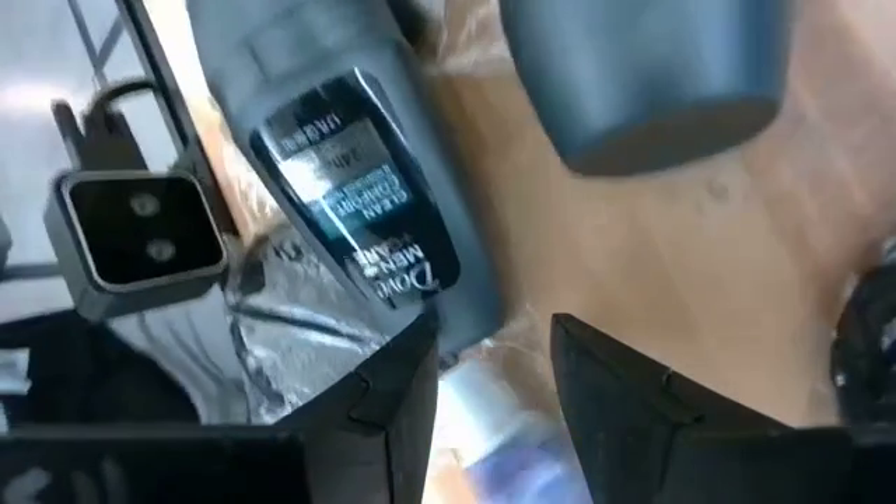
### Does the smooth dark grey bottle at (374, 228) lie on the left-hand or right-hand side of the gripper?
Confirmed: left.

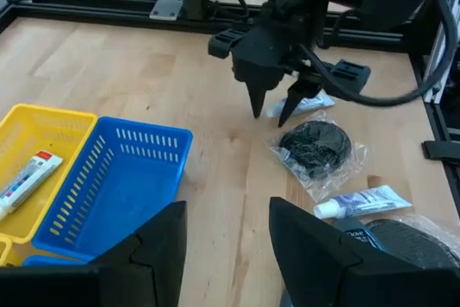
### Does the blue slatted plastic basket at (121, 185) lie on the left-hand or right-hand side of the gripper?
Confirmed: left.

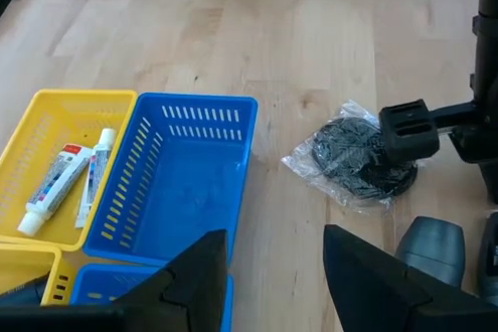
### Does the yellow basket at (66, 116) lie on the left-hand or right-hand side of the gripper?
Confirmed: left.

